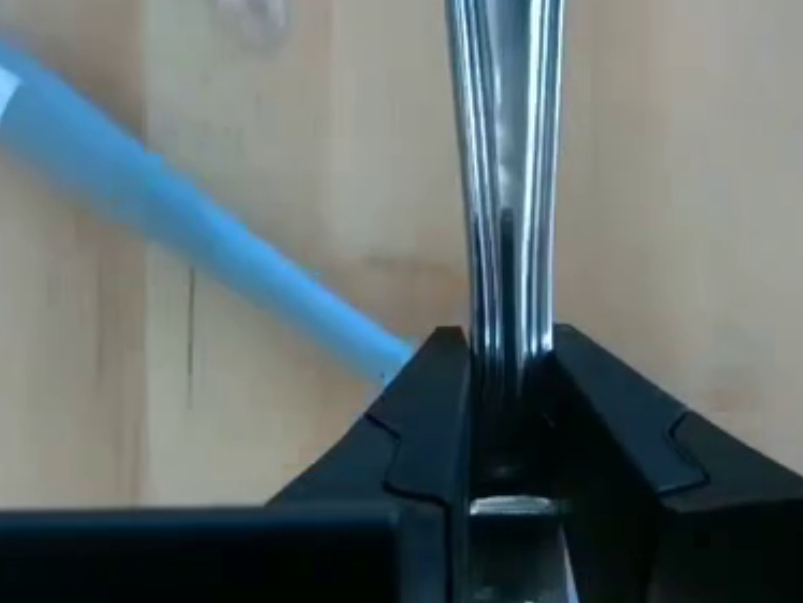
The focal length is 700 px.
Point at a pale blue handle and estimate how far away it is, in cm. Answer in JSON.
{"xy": [59, 134], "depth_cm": 16.5}
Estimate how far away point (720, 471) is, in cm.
6.3
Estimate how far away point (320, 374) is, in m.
0.177
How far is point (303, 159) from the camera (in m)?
0.176
